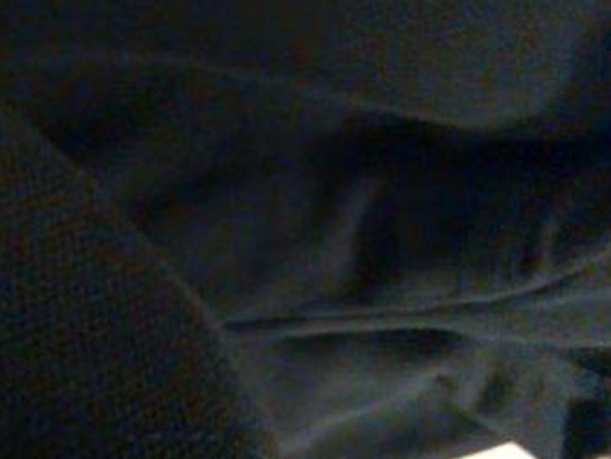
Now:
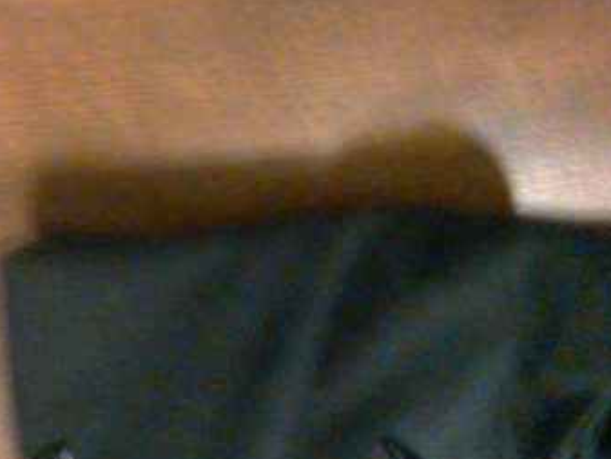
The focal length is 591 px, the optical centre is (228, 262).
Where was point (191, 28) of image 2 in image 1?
out of view
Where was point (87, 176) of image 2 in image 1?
out of view
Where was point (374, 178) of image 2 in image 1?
out of view
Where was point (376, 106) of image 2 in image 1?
out of view
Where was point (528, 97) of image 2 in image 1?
out of view
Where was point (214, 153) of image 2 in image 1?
out of view
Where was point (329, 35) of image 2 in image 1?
out of view
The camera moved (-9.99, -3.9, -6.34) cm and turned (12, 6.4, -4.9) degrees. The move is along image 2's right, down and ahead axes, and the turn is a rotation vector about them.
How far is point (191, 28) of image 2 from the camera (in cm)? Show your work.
Match in image 1: out of view, so can't triangulate
Depth by eye: about 14.4 cm
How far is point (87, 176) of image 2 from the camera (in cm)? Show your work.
Match in image 1: out of view, so can't triangulate
Depth by eye: about 15.0 cm
